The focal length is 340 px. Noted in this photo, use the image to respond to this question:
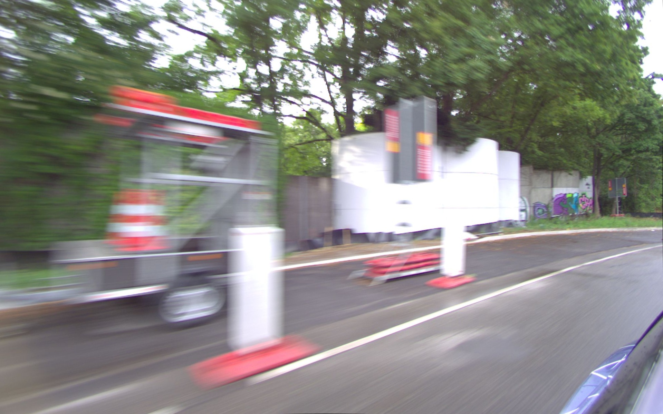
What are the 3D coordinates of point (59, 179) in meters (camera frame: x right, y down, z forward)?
(-6.64, -0.56, 8.49)

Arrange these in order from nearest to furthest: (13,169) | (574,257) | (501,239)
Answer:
(13,169)
(574,257)
(501,239)

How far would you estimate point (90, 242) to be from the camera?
4.53 metres

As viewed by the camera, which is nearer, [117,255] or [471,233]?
[117,255]

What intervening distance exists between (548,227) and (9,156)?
814 inches

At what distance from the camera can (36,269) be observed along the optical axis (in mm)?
7946

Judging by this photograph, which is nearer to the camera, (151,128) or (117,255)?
(117,255)

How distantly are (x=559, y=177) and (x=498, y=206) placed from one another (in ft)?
55.0

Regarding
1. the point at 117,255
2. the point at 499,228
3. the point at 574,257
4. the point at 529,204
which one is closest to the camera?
the point at 117,255

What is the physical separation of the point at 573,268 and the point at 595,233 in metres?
11.1

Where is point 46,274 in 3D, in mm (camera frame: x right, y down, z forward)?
(-6655, 1636, 8130)

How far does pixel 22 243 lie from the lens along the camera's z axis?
8.11 m

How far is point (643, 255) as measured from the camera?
32.2ft

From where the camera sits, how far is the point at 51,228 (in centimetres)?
843

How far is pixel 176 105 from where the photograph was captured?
4.06 m

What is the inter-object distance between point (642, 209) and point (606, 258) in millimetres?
36365

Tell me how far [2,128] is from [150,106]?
6998mm

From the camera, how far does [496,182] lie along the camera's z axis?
15.7m

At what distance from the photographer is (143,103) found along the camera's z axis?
3.80 m

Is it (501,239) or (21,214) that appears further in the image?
(501,239)

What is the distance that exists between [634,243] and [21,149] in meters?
19.4

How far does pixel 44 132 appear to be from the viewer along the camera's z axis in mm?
7925

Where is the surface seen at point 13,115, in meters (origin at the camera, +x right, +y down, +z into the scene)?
(-7.11, -1.91, 7.79)
